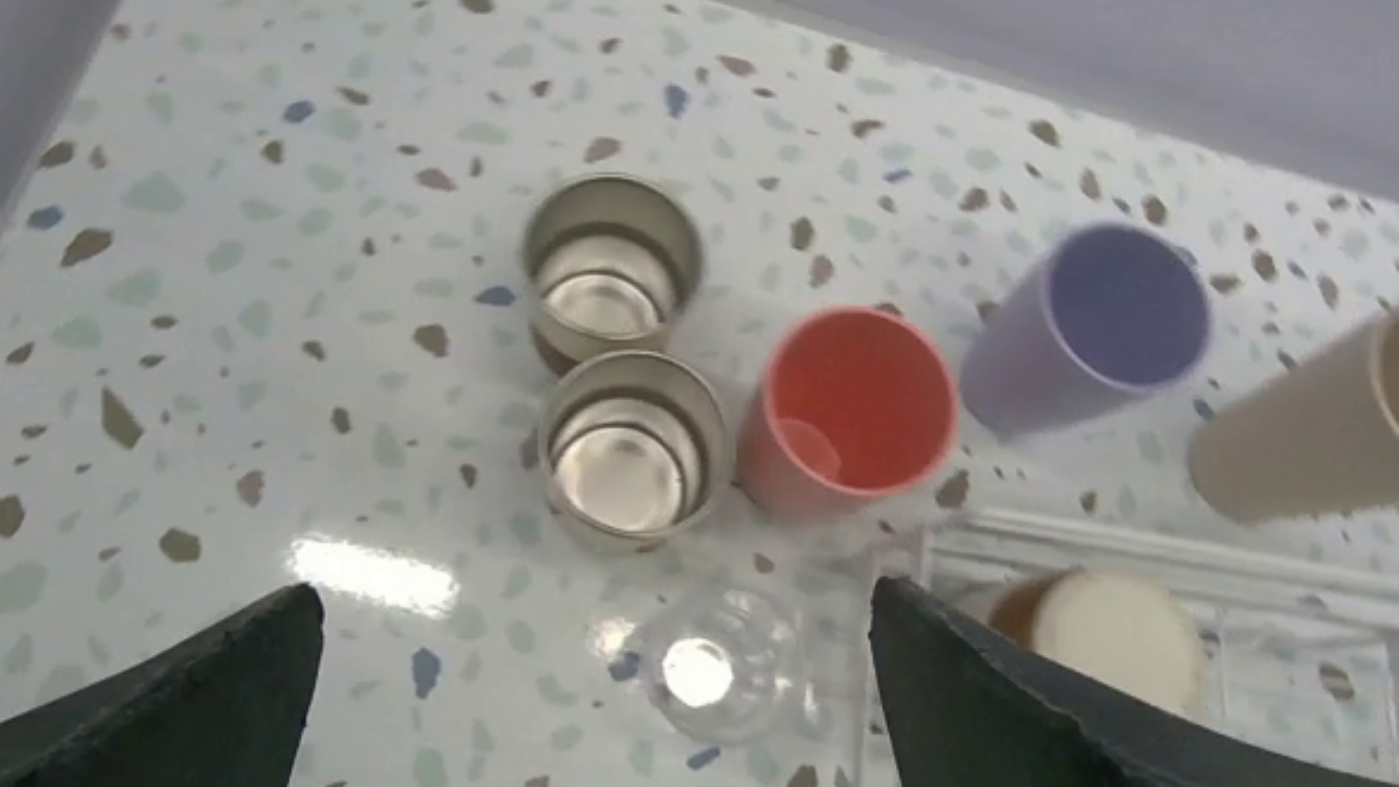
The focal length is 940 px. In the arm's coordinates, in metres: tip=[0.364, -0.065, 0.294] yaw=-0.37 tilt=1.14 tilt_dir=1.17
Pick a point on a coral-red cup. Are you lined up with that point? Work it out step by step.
Coral-red cup: at (854, 407)
Where the gripper would land if lowered vertically: (567, 685)
Error right in the picture ~ 0.127 m
Error up in the picture ~ 0.121 m
Picture right, in the arm's axes = (cos(yaw), sin(yaw)) = (cos(-0.37), sin(-0.37)) = (0.932, -0.362)
Picture up, in the arm's axes = (-sin(yaw), cos(yaw)) = (0.362, 0.932)
Move = error right * picture right + error up * picture up = 0.127 * (0.932, -0.362) + 0.121 * (0.362, 0.932) = (0.162, 0.067) m
Goal = tip + move = (0.364, -0.065) + (0.162, 0.067) = (0.526, 0.002) m
Length of the move = sqrt(0.162**2 + 0.067**2) = 0.175 m
Lined up (within 0.02 m)? 0.175 >= 0.02, so no
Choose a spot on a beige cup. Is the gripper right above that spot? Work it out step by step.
Beige cup: at (1306, 448)
Where the gripper would land if lowered vertically: (567, 685)
Error right in the picture ~ 0.324 m
Error up in the picture ~ 0.100 m
Picture right, in the arm's axes = (cos(yaw), sin(yaw)) = (cos(-0.37), sin(-0.37)) = (0.932, -0.362)
Picture up, in the arm's axes = (-sin(yaw), cos(yaw)) = (0.362, 0.932)
Move = error right * picture right + error up * picture up = 0.324 * (0.932, -0.362) + 0.100 * (0.362, 0.932) = (0.338, -0.024) m
Goal = tip + move = (0.364, -0.065) + (0.338, -0.024) = (0.702, -0.089) m
Length of the move = sqrt(0.338**2 + (-0.024)**2) = 0.339 m
Lined up (within 0.02 m)? 0.339 >= 0.02, so no
